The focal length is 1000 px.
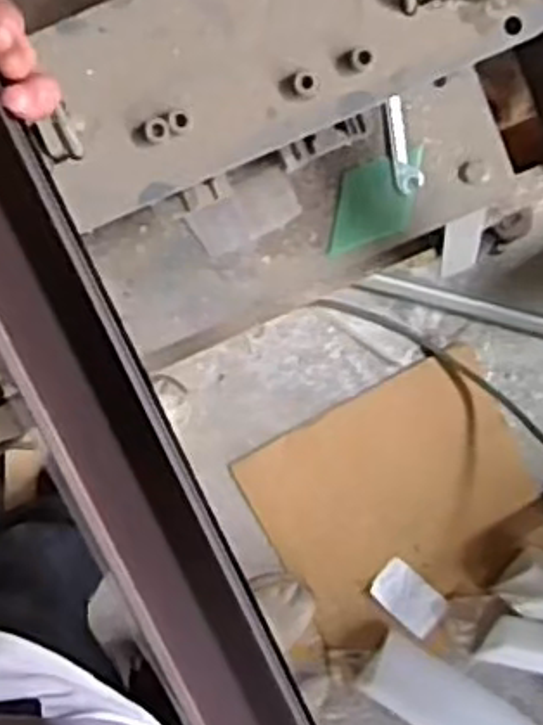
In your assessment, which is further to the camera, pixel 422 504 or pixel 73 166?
pixel 422 504

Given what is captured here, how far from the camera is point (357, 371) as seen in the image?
147.0cm

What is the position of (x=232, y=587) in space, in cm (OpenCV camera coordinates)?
(-1.5, 8.7, 38.5)

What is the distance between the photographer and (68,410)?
37.6 centimetres

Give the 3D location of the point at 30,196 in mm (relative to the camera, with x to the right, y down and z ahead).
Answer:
(-85, -58, 354)

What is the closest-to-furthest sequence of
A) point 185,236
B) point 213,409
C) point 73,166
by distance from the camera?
point 73,166
point 185,236
point 213,409

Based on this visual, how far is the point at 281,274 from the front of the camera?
84.0 centimetres

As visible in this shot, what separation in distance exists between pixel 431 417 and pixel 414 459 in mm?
67

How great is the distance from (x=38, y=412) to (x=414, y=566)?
120.7cm

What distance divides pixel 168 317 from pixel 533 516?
876 mm

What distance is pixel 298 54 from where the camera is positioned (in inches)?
24.68

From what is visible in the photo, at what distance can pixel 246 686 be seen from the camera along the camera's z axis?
0.39 metres

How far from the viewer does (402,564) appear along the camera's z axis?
1513 millimetres

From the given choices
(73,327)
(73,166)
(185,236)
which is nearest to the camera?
(73,327)

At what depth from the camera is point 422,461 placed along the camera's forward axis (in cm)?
149.2

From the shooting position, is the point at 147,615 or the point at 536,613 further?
the point at 536,613

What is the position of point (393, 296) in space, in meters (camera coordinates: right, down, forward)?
(0.174, -0.093, 1.448)

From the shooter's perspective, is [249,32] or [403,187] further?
[403,187]

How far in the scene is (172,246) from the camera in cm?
81.2

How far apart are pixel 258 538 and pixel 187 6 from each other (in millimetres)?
948

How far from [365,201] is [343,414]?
0.69 m

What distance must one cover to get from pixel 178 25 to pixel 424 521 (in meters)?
1.03

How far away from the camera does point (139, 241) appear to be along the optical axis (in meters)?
0.80
